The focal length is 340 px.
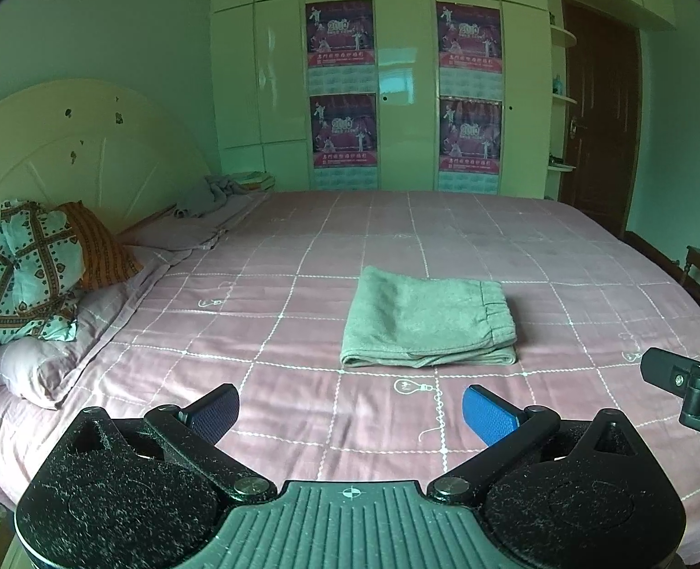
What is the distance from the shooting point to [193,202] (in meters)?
1.341

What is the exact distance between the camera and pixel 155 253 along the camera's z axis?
3.108ft

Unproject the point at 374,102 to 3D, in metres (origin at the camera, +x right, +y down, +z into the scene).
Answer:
(0.146, -1.098, 1.841)

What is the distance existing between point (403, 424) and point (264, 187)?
1.772 m

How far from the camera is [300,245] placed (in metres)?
1.033

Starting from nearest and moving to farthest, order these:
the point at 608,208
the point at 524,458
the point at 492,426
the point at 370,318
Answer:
the point at 524,458 → the point at 492,426 → the point at 370,318 → the point at 608,208

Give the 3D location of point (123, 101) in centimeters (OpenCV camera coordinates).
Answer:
(-94.7, -78.6, 103.9)

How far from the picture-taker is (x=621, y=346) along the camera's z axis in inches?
21.19

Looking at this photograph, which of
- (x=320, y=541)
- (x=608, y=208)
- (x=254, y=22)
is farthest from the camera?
(x=608, y=208)

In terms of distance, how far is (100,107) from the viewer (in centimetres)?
91.6

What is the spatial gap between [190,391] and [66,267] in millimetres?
527

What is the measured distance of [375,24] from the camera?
5.172 feet

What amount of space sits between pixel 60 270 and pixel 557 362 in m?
1.147

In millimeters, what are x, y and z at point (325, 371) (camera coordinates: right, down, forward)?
(-41, 146, 557)

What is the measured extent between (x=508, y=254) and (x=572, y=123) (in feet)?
6.883

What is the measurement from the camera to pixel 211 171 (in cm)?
194.4

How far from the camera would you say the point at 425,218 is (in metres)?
1.206

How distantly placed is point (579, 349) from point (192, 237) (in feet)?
3.868

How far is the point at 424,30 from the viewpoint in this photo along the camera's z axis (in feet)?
5.135

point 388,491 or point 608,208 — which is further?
point 608,208

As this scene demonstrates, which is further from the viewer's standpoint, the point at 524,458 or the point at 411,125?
the point at 411,125

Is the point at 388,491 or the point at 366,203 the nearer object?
the point at 388,491

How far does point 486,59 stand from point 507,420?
2209 mm
